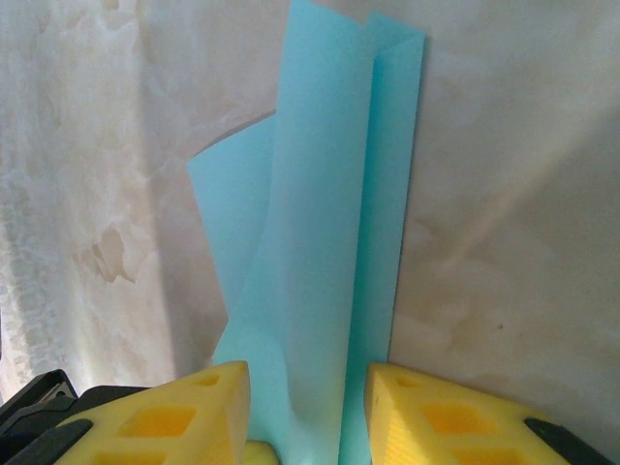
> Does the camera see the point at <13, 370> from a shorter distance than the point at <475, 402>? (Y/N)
N.
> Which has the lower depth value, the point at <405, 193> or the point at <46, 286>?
point at <405, 193>
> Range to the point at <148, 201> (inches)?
5.9
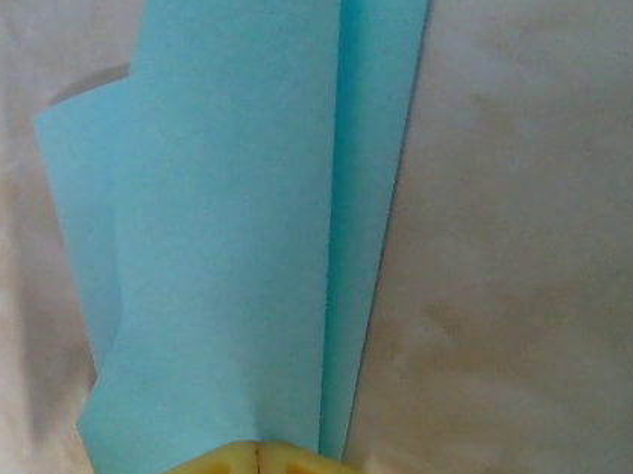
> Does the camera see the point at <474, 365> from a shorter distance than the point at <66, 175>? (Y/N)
Y.
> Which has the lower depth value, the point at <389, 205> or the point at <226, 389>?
point at <389, 205>
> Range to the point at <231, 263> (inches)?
3.7
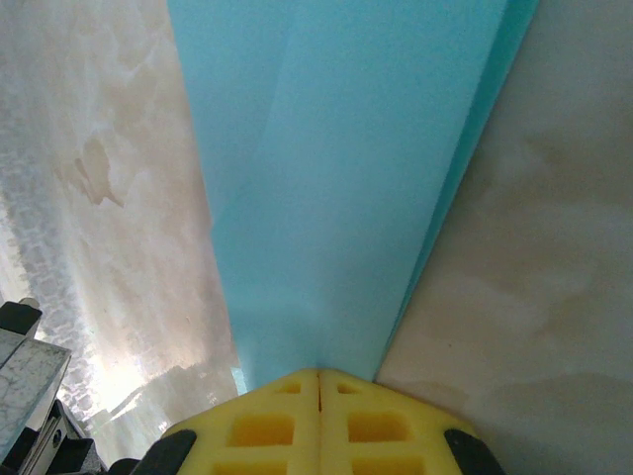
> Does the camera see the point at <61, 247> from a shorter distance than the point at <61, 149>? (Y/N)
N.
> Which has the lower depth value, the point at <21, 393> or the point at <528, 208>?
point at <528, 208>
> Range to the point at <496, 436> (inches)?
2.6
